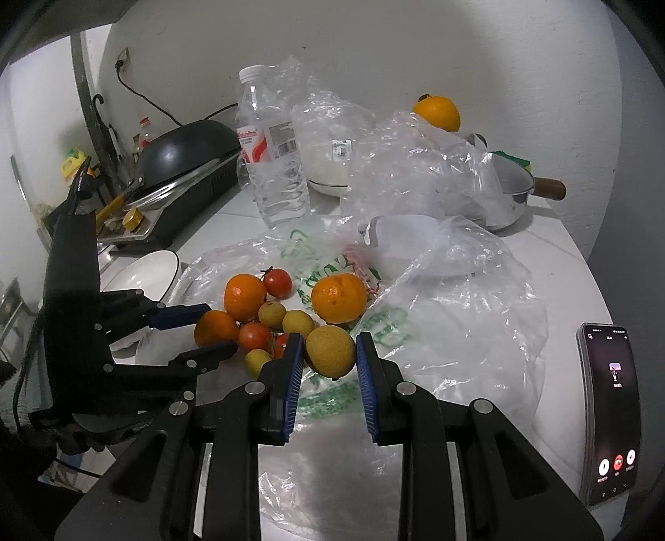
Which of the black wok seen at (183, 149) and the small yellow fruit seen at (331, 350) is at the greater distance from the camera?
black wok

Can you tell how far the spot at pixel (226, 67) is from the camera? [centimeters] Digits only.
49.2

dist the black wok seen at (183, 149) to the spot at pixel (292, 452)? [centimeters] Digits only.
56.6

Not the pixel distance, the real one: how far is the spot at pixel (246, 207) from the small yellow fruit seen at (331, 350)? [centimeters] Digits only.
40.8

